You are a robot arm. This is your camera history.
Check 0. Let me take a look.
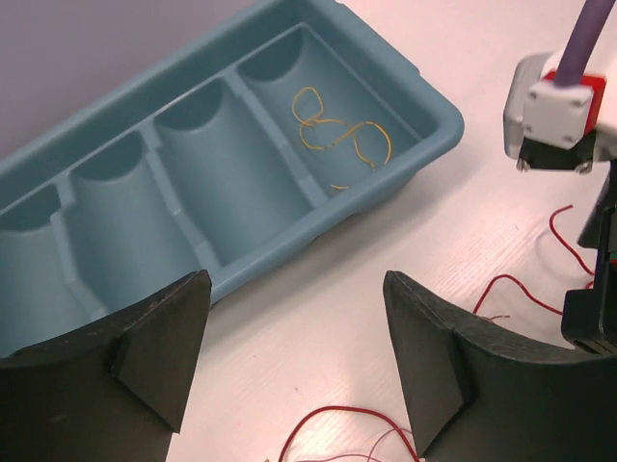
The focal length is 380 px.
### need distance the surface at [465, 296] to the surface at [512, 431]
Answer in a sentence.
The real-world distance between the surface at [465, 296] and the surface at [512, 431] is approximately 0.299 metres.

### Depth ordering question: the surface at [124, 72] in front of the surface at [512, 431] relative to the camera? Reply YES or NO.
NO

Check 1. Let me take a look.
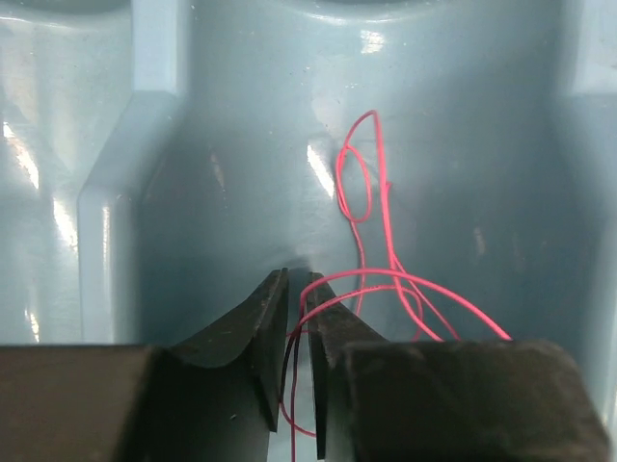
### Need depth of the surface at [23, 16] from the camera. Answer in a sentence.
Relative to the camera, the surface at [23, 16] sits at a depth of 0.153 metres.

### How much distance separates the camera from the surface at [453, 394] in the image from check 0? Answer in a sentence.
Along the camera's viewing axis, the surface at [453, 394] in the image from check 0 is 0.081 metres out.

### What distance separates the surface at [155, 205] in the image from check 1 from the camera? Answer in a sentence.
The depth of the surface at [155, 205] in the image from check 1 is 0.103 metres.

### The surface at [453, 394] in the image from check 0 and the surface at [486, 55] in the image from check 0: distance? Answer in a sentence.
The estimated distance from the surface at [486, 55] in the image from check 0 to the surface at [453, 394] in the image from check 0 is 0.472 metres.

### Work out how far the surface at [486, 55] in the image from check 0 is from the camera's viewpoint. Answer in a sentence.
The surface at [486, 55] in the image from check 0 is at a depth of 0.442 metres.

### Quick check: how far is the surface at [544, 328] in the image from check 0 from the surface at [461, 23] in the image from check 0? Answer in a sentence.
The 3D distance between the surface at [544, 328] in the image from check 0 and the surface at [461, 23] in the image from check 0 comes to 0.379 metres.

